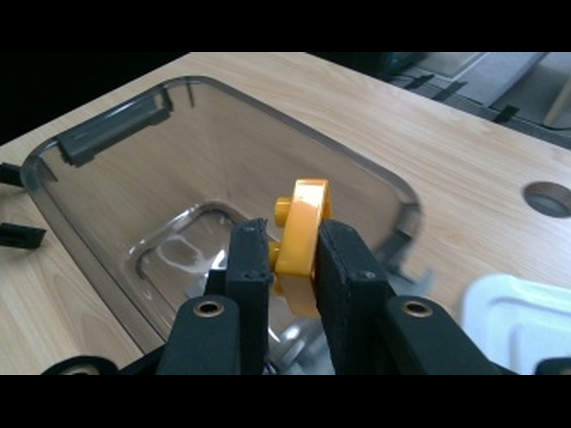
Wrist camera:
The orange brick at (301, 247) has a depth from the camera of 3.8 inches.
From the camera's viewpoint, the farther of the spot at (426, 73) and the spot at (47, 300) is the spot at (426, 73).
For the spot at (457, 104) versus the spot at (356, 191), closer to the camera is the spot at (356, 191).
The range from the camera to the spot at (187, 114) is 12.7 inches.
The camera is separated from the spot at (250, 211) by 14.6 inches.
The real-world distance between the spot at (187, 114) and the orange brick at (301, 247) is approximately 10.3 inches.
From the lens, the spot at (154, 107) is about 12.1 inches away.
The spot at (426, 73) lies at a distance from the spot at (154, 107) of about 67.8 inches.
